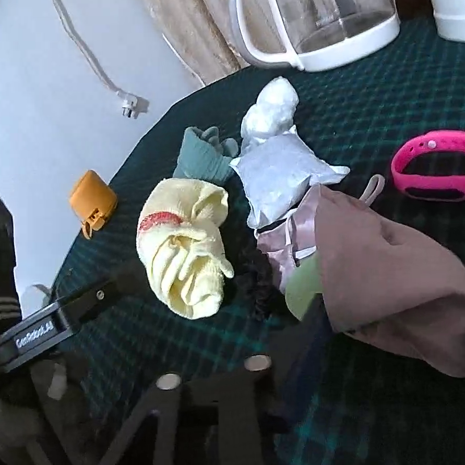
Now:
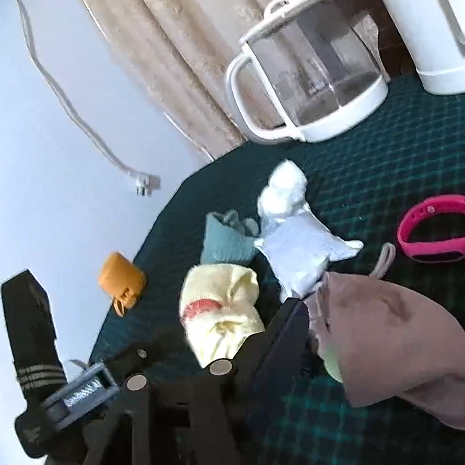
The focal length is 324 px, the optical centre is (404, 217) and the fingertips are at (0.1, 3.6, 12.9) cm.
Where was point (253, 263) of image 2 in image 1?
[226, 184]
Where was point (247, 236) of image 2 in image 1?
[224, 156]
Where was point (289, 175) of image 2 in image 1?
[280, 91]
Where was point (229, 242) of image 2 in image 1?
[204, 159]
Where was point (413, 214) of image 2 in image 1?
[411, 146]
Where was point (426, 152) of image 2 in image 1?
[433, 90]
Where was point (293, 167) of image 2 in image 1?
[286, 83]
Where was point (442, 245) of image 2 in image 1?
[441, 181]
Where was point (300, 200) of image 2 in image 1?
[287, 121]
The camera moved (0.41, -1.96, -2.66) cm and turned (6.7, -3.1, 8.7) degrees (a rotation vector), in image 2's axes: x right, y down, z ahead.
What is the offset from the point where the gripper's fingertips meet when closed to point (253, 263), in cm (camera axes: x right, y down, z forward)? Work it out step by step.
Same point in image 1: (226, 184)
Lens distortion: too large to triangulate
Depth ≈ 29.8 cm
Right of the camera ≈ -15.2 cm
Down from the camera ≈ 4.7 cm
Offset = (right, down, depth) - fingertips = (-15.2, 4.7, 29.8) - (0.1, 3.6, 12.9) = (-15.3, 1.1, 16.9) cm
If I closed now, would that point be between the fingertips? no
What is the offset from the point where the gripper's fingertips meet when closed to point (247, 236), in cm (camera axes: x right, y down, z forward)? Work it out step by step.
Same point in image 1: (224, 156)
Lens distortion: too large to triangulate
Depth ≈ 29.0 cm
Right of the camera ≈ -15.4 cm
Down from the camera ≈ 1.9 cm
Offset = (right, down, depth) - fingertips = (-15.4, 1.9, 29.0) - (0.1, 3.6, 12.9) = (-15.5, -1.7, 16.1) cm
If I closed now, would that point be between the fingertips? no
